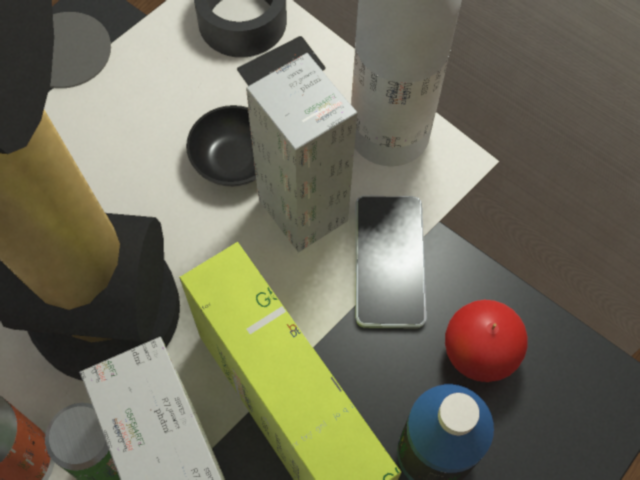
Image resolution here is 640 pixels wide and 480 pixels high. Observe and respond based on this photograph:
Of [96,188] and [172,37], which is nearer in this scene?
[96,188]

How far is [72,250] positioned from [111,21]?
0.465m

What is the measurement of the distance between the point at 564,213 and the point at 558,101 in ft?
0.835

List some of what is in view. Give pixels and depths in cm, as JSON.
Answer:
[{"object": "can", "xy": [80, 444], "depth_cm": 70.7}, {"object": "phone", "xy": [389, 262], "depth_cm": 91.0}]

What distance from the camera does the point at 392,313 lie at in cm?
88.7

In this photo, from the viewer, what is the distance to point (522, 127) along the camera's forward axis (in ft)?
4.412

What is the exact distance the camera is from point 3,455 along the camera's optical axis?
2.335 ft

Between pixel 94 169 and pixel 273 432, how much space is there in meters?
0.368

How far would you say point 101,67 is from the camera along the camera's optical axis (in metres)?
1.008

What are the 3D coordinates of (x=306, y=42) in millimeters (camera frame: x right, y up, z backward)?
(-15, 223, -1029)

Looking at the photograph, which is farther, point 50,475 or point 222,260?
point 50,475

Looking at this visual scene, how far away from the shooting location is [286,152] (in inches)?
29.91

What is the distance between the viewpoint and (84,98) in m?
0.996

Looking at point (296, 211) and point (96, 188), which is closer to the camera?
point (296, 211)

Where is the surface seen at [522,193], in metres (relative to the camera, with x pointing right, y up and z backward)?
(0.329, 0.076, -1.481)

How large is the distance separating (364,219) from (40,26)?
1.645 feet

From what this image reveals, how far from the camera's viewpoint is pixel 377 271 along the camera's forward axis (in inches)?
35.65

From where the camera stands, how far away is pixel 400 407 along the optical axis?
85.8 cm
